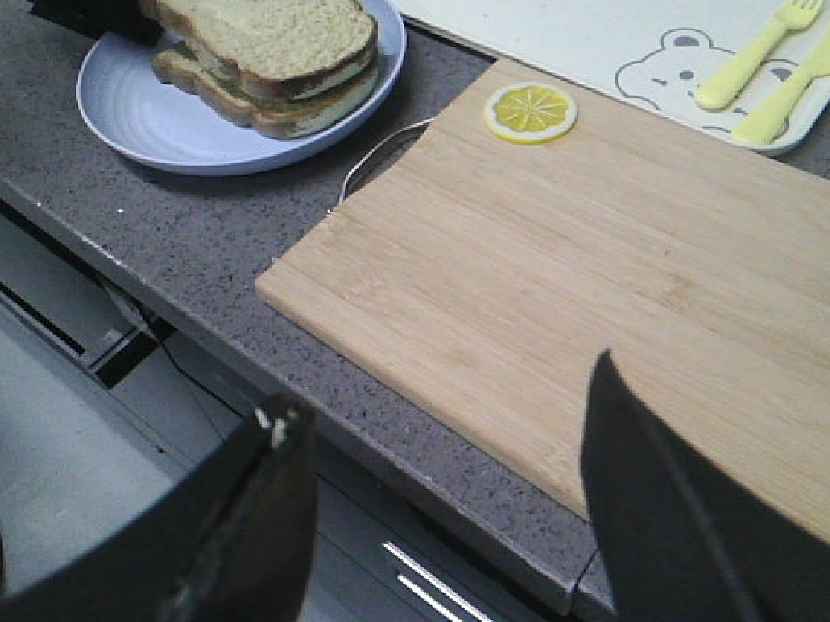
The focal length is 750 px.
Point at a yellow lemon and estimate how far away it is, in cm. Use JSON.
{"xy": [530, 112], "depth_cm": 47.2}
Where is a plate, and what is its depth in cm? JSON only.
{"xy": [164, 127], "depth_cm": 51.4}
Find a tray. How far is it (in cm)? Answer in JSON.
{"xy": [632, 8], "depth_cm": 56.6}
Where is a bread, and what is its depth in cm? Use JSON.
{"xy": [266, 20], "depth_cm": 49.4}
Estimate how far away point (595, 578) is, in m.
0.31
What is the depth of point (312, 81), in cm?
47.0
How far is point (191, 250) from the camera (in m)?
0.44
